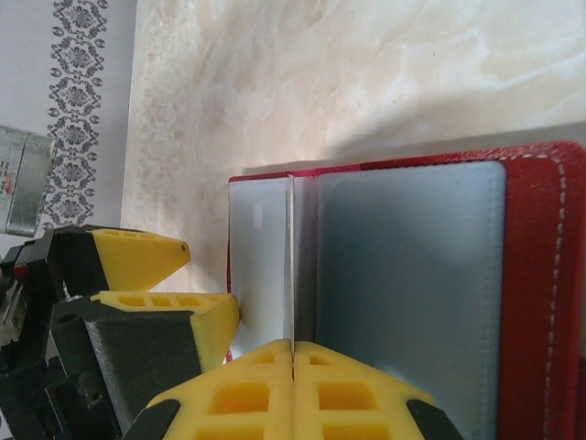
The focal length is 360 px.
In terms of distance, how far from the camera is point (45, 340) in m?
0.150

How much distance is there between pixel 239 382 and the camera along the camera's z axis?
0.234ft

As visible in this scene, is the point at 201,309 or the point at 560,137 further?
the point at 201,309

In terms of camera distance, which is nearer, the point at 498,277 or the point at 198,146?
the point at 498,277

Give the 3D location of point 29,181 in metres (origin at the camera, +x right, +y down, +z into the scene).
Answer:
(-0.105, -0.017, 0.142)

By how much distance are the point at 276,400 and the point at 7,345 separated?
0.130 meters

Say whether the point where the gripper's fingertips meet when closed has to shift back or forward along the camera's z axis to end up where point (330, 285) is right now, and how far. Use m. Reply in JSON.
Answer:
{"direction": "forward", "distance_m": 0.031}

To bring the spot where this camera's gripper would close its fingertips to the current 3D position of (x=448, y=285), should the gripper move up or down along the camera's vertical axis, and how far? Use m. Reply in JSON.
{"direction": "up", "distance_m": 0.021}

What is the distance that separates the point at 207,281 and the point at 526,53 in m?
0.209

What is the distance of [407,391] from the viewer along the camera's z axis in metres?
0.066

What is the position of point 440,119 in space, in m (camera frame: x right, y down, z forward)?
(0.040, -0.029, 0.098)

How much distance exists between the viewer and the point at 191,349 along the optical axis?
14.3cm

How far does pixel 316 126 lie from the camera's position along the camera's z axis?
0.146m

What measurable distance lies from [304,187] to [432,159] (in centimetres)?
5.2

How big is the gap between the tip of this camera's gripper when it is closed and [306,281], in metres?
0.043

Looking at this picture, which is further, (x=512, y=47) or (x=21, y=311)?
(x=21, y=311)

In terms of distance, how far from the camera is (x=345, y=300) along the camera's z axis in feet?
0.386

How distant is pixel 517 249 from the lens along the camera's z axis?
0.074 m

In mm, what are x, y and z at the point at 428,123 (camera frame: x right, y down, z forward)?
(38, -28, 101)

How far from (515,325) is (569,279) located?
0.047 feet

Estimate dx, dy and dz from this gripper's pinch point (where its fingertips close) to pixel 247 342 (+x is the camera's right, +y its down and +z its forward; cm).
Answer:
(-2.2, 2.0, 7.6)

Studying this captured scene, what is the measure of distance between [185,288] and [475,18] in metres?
0.249

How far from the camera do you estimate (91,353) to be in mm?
128

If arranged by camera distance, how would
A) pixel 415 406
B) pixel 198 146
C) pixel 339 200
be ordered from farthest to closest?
1. pixel 198 146
2. pixel 339 200
3. pixel 415 406

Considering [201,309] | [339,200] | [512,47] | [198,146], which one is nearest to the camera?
[512,47]

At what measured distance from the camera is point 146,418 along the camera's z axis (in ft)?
0.195
